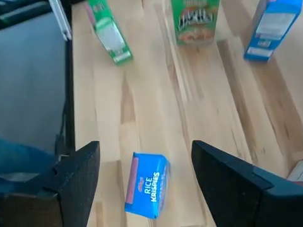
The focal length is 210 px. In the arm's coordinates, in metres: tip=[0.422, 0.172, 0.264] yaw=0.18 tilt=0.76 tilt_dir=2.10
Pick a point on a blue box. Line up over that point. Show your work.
Blue box: pixel (147, 185)
Where the gripper would land: (183, 175)
Error right in the picture ~ -0.035 m
Error up in the picture ~ -0.017 m
Picture right, in the arm's axes = (cos(yaw), sin(yaw)) = (cos(0.18), sin(0.18)) = (0.984, 0.179)
Picture up, in the arm's axes = (-sin(yaw), cos(yaw)) = (-0.179, 0.984)
Move = error right * picture right + error up * picture up = -0.035 * (0.984, 0.179) + (-0.017) * (-0.179, 0.984) = (-0.031, -0.023) m
Target = tip + move = (0.422, 0.172) + (-0.031, -0.023) = (0.391, 0.149) m
Length of the move = sqrt((-0.031)**2 + (-0.023)**2) = 0.039 m
Lined up before moving (within 0.02 m)? 0.039 >= 0.02, so no
